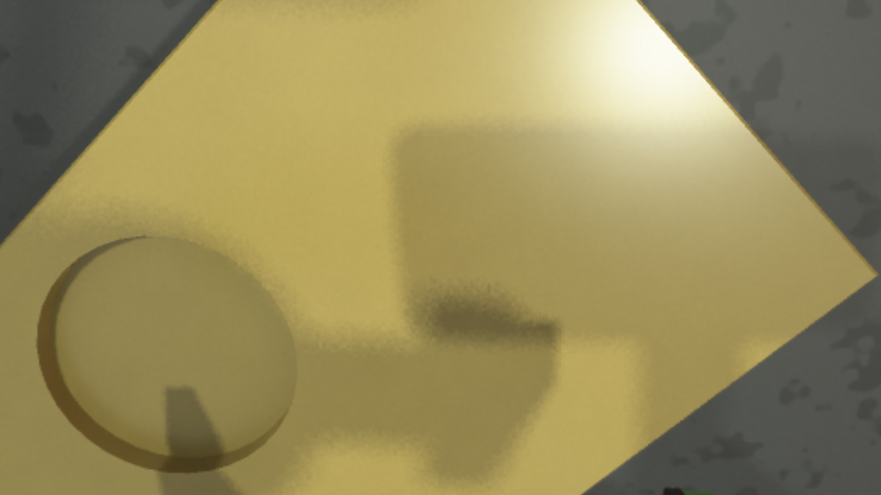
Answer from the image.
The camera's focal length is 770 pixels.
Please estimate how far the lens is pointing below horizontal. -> 71°.
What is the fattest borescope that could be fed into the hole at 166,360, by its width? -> 4.4 centimeters.
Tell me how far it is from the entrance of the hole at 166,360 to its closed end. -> 0.5 centimeters.
